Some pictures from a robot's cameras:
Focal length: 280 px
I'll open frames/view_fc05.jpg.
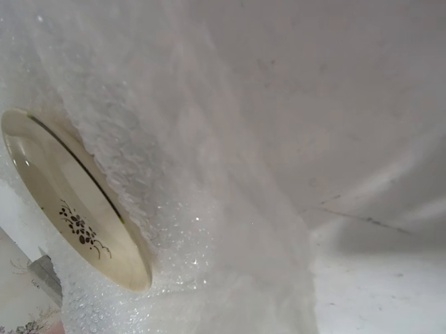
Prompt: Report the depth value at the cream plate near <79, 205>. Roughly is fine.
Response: 24 cm

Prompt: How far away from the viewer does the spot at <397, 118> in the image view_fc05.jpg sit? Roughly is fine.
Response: 7 cm

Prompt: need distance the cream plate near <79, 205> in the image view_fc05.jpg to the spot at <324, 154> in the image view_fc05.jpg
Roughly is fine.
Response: 22 cm

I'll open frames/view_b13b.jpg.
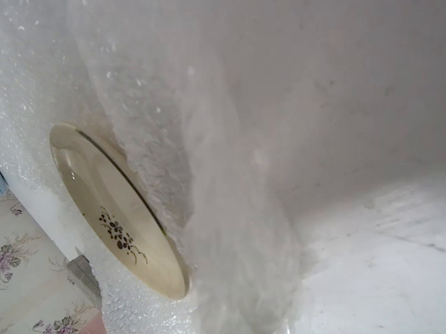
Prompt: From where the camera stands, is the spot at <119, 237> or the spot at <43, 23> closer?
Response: The spot at <43, 23>

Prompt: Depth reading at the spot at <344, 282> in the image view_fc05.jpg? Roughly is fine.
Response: 11 cm

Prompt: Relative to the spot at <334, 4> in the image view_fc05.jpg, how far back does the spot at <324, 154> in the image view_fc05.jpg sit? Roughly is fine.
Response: 2 cm

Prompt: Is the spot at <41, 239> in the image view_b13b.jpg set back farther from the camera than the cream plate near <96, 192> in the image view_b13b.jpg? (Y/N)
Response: Y

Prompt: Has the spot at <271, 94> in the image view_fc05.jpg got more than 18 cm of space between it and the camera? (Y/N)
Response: N

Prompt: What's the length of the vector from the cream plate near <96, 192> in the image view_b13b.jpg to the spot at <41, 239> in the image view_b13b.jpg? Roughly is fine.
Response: 66 cm

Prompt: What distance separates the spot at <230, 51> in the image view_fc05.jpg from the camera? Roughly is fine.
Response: 9 cm

